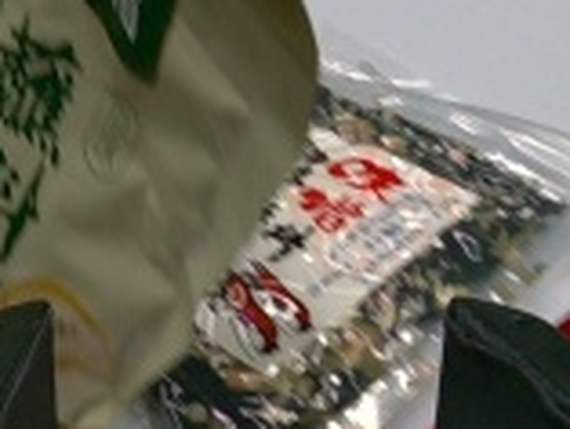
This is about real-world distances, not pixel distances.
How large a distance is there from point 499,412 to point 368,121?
283 mm

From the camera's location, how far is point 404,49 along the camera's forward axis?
0.44 metres

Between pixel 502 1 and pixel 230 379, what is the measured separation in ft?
1.04

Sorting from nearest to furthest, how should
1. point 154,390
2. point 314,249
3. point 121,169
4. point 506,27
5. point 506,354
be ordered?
point 506,354
point 121,169
point 154,390
point 314,249
point 506,27

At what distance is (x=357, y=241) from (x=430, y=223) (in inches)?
1.17

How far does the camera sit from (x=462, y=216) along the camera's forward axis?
1.019ft

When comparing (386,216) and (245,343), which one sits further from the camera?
(386,216)

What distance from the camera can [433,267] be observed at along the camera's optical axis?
289 mm

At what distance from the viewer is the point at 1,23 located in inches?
5.57

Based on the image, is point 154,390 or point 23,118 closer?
point 23,118

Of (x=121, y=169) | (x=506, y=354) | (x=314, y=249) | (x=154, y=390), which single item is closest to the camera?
(x=506, y=354)

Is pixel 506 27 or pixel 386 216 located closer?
pixel 386 216

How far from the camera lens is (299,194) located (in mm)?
320

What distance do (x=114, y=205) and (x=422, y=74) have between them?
0.30 metres

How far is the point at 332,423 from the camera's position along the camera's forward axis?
0.24 m

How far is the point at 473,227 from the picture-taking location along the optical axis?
30.7 centimetres

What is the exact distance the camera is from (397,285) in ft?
0.92

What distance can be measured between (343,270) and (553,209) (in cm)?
8.8

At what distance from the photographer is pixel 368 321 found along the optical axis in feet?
0.88

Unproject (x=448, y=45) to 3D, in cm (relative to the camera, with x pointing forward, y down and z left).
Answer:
(44.1, -8.7, -8.4)

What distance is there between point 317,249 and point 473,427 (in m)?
0.20

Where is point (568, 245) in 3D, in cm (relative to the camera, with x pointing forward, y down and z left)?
(30.1, 1.2, -10.1)

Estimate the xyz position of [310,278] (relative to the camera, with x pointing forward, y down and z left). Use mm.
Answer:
(284, 23, -8)
